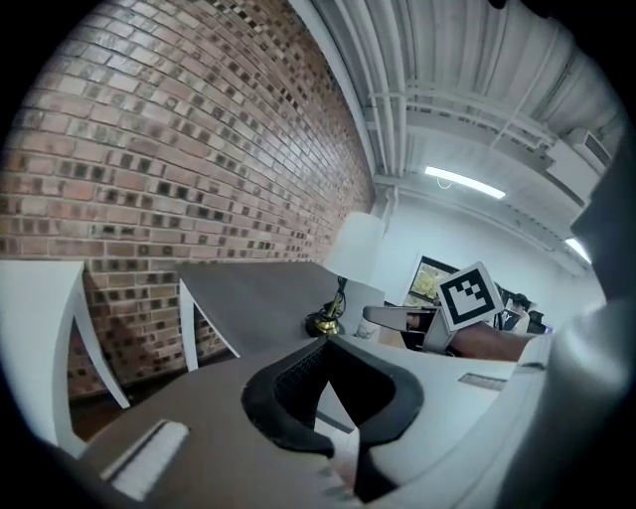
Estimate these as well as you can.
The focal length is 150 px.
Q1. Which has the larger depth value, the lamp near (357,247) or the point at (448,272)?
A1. The point at (448,272).

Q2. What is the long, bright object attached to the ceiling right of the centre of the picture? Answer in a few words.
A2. A ceiling strip light

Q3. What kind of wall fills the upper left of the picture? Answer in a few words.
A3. A brick wall

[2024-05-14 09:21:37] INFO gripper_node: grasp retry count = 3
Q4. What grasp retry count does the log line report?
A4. The log line reports a grasp retry count of 3.

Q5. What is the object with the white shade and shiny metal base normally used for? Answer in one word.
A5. Lighting

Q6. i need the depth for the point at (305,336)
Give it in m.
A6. Roughly 0.406 m.

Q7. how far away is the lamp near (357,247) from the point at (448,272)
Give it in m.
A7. Roughly 3.440 m.

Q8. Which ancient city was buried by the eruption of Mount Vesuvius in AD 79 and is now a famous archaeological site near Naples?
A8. The city was Pompeii.

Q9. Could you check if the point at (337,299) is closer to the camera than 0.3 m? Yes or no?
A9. No.

